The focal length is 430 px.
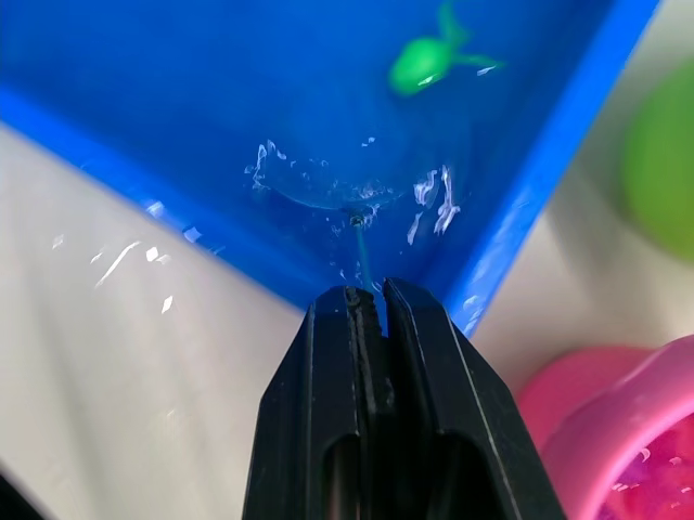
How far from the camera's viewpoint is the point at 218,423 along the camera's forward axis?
190mm

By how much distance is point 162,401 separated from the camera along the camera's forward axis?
194 millimetres

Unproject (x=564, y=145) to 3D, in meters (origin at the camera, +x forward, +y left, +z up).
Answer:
(0.112, -0.058, 0.029)

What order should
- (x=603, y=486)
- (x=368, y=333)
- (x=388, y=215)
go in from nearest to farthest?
1. (x=368, y=333)
2. (x=603, y=486)
3. (x=388, y=215)

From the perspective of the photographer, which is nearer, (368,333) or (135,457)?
(368,333)

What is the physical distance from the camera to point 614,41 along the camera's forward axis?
0.364ft

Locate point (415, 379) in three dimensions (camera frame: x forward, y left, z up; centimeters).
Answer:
(6.2, -1.0, -1.8)

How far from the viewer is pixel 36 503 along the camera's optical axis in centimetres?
19.8

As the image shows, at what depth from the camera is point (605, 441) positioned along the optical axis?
0.344ft

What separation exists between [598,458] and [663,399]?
0.022 m

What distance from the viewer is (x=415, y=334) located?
0.068m

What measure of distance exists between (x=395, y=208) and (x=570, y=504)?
0.104 metres

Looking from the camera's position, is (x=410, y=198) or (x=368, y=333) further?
(x=410, y=198)

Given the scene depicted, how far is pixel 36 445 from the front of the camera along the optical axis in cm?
20.0

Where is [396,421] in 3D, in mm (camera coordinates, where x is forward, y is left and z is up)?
(61, -7, -24)

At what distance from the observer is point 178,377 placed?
194 mm

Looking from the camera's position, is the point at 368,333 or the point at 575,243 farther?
the point at 575,243

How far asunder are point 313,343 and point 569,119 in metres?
0.093

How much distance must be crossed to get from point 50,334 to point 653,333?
273mm

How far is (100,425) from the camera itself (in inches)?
7.76

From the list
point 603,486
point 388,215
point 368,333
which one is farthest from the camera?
point 388,215

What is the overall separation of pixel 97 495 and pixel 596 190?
0.260m

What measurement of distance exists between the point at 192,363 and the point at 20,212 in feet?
0.389
